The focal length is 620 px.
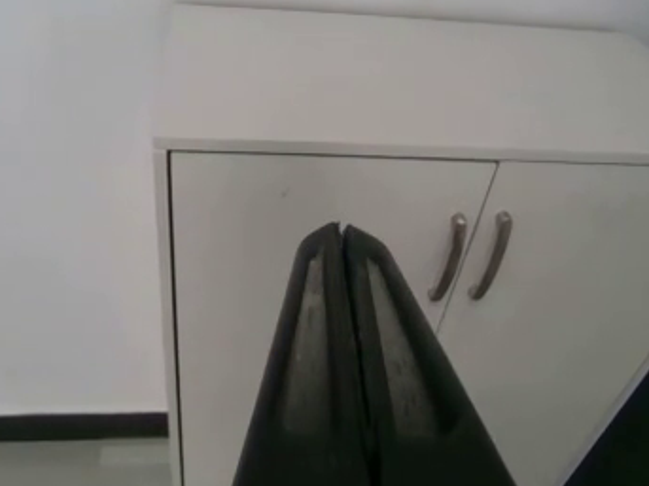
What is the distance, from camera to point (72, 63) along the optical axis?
69.2cm

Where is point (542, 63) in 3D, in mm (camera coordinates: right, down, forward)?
(219, -181, 647)

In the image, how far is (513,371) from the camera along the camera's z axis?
68.3 centimetres

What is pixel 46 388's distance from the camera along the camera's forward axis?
3.311 ft

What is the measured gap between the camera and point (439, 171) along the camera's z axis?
0.489 metres

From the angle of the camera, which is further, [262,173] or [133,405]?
[133,405]

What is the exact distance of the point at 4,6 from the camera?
2.122 feet

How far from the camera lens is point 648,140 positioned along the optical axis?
1.770 ft

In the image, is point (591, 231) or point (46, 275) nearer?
point (591, 231)

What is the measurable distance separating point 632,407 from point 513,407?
0.327 metres

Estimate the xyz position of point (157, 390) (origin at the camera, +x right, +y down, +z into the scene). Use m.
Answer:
(-0.292, 0.258, 1.059)

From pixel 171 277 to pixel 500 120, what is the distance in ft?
0.984

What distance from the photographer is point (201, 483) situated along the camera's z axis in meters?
0.717

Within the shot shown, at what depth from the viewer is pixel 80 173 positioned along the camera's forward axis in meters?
0.772

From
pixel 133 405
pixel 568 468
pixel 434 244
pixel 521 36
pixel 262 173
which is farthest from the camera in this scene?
pixel 133 405

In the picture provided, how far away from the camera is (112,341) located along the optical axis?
0.963m

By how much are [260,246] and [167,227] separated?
7.8 cm

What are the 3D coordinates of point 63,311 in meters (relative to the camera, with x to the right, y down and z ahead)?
(-0.393, 0.102, 0.907)

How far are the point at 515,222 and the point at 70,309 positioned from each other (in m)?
0.666

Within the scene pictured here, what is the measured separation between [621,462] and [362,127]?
787 mm

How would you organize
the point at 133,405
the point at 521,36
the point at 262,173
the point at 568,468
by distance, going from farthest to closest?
the point at 133,405 > the point at 568,468 > the point at 521,36 > the point at 262,173

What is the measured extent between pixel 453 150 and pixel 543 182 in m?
0.091

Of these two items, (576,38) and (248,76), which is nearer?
(248,76)
